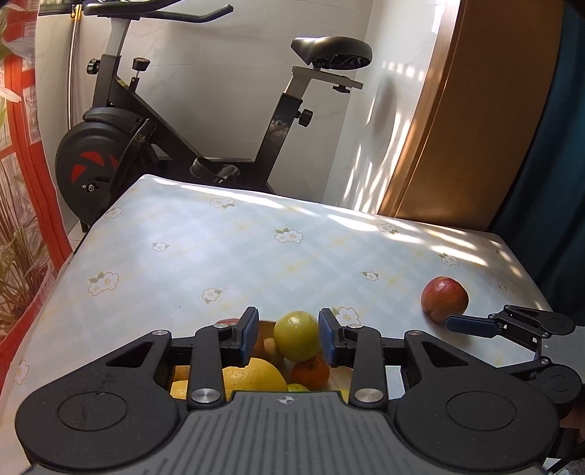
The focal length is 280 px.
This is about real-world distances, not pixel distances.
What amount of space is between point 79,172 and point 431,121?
1.06m

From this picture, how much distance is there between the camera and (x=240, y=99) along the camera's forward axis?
0.95 meters

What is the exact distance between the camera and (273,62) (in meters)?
0.87

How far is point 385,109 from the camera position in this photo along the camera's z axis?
66.2 cm

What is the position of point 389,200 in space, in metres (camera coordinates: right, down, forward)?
(0.220, -0.085, 0.603)

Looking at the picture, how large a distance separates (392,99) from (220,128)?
68.0 cm

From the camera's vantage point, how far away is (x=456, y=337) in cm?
32.5

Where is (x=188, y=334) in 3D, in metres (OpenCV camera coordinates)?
(-0.111, 0.103, 0.267)

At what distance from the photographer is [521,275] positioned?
0.48 m

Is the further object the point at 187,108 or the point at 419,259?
the point at 187,108

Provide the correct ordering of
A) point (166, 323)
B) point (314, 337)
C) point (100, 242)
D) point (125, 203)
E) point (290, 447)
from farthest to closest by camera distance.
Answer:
1. point (125, 203)
2. point (100, 242)
3. point (166, 323)
4. point (314, 337)
5. point (290, 447)

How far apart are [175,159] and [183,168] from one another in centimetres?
4.2

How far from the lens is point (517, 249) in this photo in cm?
57.3

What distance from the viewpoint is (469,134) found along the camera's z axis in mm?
460

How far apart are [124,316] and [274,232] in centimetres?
25.4

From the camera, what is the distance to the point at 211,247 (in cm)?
37.9

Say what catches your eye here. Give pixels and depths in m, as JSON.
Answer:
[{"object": "yellow-green round citrus", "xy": [298, 335], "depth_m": 0.229}]

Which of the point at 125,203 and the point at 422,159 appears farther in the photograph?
the point at 422,159
